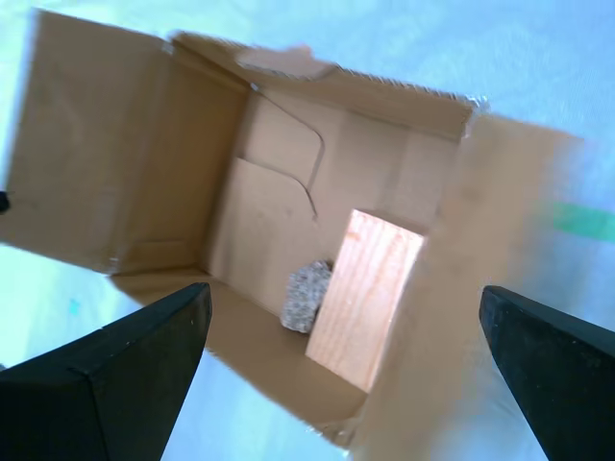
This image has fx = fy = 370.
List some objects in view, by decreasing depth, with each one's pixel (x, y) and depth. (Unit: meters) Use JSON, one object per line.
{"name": "gray stone", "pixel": [307, 287], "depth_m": 0.312}
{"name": "cardboard box", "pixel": [156, 165], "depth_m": 0.305}
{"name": "wooden block", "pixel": [374, 262], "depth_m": 0.265}

